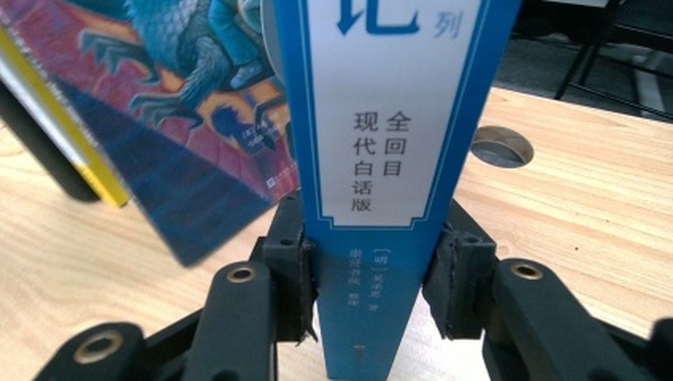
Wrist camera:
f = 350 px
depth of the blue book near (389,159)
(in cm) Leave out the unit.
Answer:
6.0
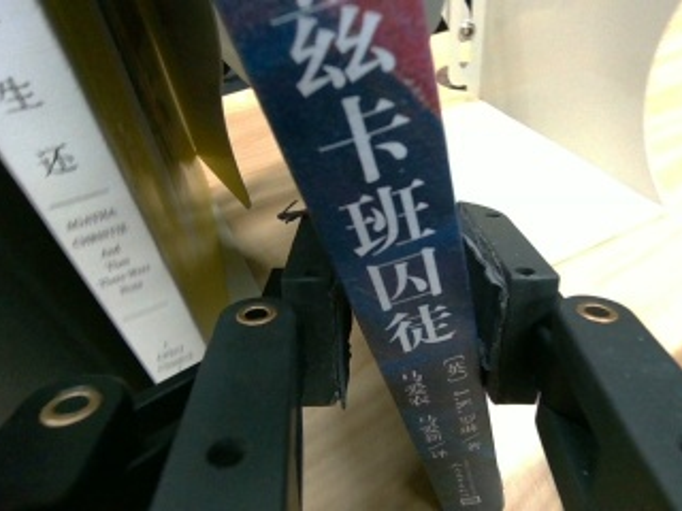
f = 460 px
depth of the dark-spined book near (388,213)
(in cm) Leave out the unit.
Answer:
5.9
